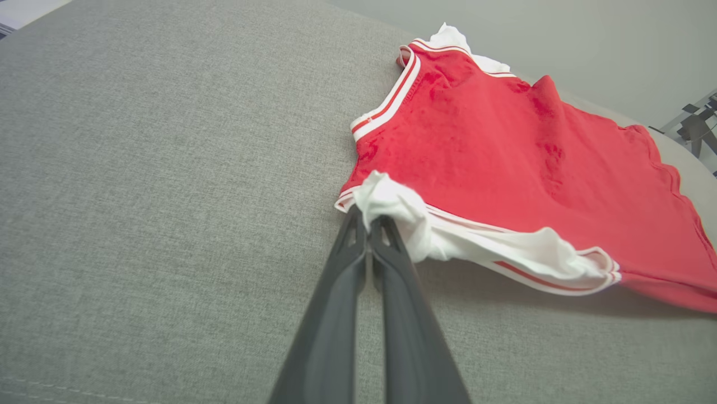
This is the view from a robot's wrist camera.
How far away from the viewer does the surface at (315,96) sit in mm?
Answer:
It's 249 mm away.
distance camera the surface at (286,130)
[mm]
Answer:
The camera is 218 mm from the surface at (286,130).
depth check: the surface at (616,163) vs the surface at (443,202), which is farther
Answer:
The surface at (616,163) is farther.
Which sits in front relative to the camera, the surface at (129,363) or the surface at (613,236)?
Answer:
The surface at (129,363) is closest.
